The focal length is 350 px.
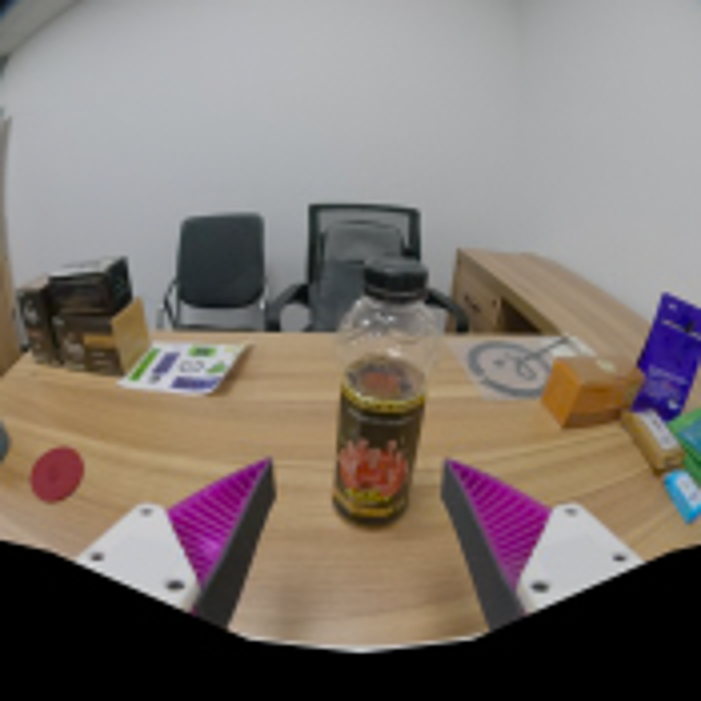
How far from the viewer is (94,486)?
10.99 inches

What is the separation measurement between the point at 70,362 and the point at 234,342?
0.308 metres

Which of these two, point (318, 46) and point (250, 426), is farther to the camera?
point (318, 46)

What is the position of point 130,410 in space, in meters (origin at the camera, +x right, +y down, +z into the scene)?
(-0.296, 0.084, 0.398)

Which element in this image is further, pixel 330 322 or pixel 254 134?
pixel 254 134

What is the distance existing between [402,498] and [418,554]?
0.183ft

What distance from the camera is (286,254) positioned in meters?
1.613

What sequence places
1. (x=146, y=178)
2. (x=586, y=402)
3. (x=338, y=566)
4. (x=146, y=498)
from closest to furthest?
(x=338, y=566) < (x=146, y=498) < (x=586, y=402) < (x=146, y=178)

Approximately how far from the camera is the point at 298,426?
408mm

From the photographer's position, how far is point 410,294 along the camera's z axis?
197mm

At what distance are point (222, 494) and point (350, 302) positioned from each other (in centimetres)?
103.9

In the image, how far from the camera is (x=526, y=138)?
136.2 centimetres

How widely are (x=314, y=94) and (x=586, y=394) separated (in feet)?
5.117

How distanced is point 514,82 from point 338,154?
1014 millimetres

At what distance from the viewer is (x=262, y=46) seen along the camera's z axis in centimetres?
109.5

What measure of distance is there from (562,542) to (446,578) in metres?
0.218

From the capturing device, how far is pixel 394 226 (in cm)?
117.3

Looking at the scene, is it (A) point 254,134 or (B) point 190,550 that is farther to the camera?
(A) point 254,134

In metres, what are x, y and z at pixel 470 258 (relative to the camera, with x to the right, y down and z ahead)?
(0.437, -0.334, 1.194)

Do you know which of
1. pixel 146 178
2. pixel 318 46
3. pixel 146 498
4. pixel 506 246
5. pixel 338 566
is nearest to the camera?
pixel 338 566

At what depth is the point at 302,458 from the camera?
0.364 m

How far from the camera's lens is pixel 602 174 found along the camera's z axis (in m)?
0.917

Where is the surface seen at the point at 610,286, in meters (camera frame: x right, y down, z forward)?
(0.940, -0.221, 0.990)
